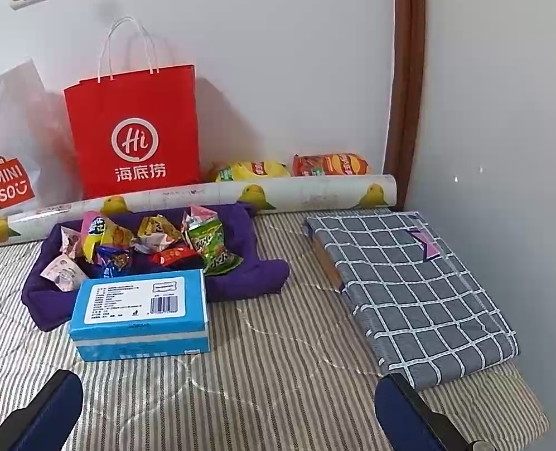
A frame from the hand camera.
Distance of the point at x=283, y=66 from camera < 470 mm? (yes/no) No.
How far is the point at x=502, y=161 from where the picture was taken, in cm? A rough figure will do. Roughly 51 cm.
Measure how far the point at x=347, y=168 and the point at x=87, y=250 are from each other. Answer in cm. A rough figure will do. ~55 cm
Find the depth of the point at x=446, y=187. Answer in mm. 679 mm, roughly.
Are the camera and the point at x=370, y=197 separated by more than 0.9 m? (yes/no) No.
